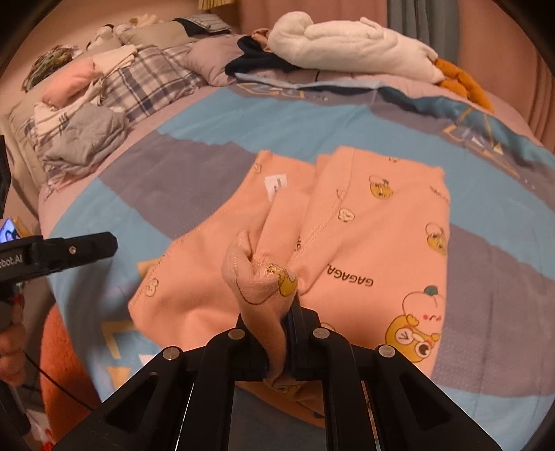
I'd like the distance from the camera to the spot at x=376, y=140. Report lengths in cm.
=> Around 28.5 cm
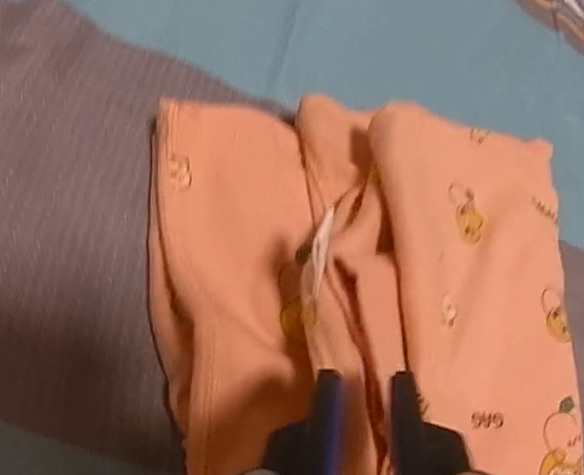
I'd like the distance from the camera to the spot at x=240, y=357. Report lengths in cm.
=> Around 15.0 cm
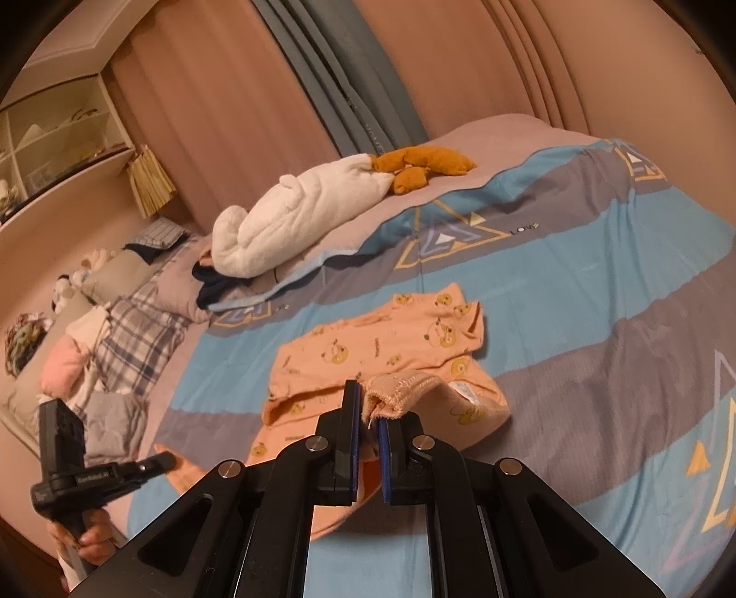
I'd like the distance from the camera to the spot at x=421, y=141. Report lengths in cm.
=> Around 116.3 cm
